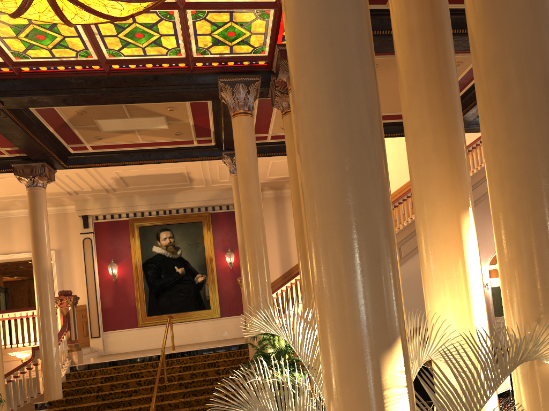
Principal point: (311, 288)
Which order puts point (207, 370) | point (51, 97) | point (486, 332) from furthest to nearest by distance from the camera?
point (207, 370) → point (51, 97) → point (486, 332)

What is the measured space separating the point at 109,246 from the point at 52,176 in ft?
15.4

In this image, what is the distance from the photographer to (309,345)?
2221 millimetres

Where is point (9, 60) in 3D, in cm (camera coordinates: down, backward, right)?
(-322, -656, -429)

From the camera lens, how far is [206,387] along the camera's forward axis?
32.3 ft

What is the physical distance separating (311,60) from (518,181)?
952 millimetres

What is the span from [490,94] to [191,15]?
552 centimetres

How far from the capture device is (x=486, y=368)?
197 centimetres

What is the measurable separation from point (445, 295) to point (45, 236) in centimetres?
961

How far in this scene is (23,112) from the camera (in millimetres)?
8045

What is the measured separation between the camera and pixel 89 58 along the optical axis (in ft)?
22.3

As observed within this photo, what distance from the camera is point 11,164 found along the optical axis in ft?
31.3

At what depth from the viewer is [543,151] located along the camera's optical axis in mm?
1848

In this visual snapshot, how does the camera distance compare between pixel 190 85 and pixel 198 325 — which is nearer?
pixel 190 85

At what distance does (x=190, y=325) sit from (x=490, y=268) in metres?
10.8

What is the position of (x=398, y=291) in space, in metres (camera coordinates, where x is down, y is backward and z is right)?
(0.01, -1.76, 0.33)

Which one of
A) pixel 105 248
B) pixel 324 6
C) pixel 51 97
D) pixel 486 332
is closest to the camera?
pixel 324 6

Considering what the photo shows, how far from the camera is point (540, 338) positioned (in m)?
1.75

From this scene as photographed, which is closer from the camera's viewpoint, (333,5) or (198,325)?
(333,5)

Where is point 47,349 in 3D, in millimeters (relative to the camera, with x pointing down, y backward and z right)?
(1252, -9587, -5408)

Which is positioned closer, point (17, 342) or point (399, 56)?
point (399, 56)

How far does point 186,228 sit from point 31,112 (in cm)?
701

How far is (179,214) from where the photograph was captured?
15006mm
